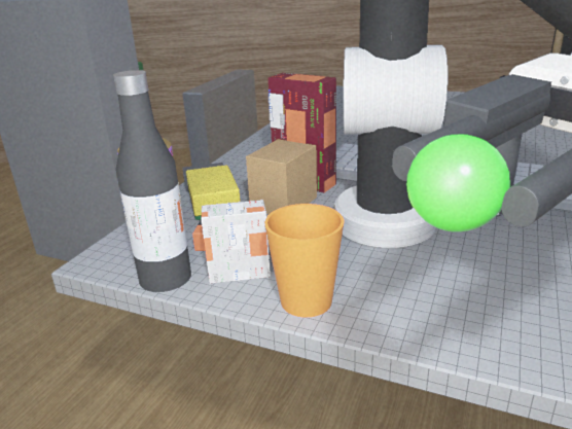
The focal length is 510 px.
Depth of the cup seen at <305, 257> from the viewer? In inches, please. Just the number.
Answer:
18.4
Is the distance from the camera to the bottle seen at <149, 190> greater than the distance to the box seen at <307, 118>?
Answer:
No.
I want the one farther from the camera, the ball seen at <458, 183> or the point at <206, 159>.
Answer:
point at <206, 159>
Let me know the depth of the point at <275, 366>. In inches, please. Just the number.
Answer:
60.0
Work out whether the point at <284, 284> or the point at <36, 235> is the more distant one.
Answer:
point at <36, 235>
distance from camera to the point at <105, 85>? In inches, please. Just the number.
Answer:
65.9
